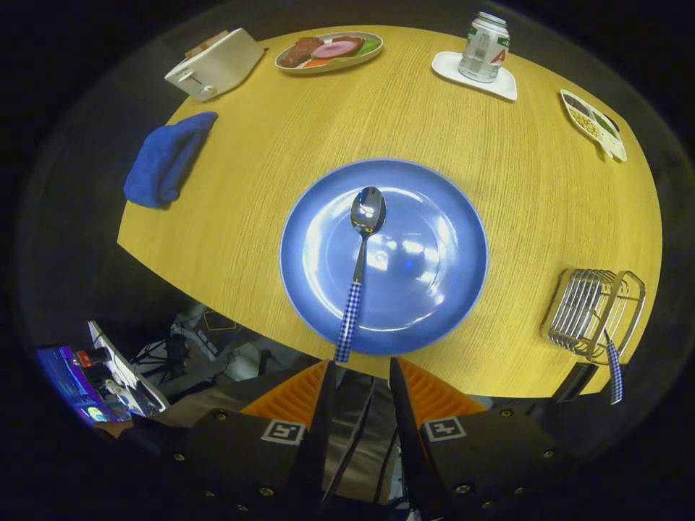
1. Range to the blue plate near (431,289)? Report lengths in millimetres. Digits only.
224
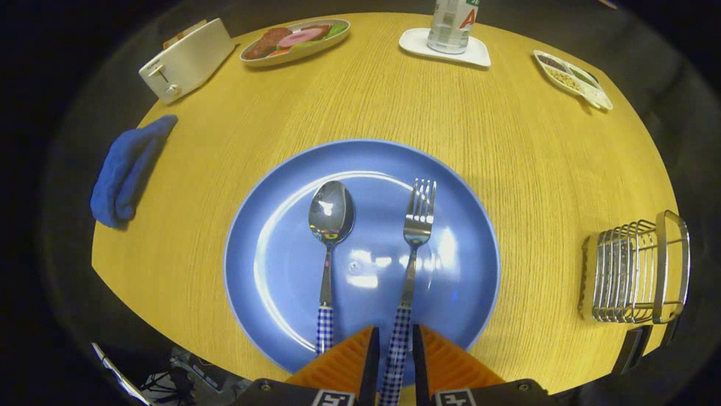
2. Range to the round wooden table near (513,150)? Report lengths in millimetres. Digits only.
210
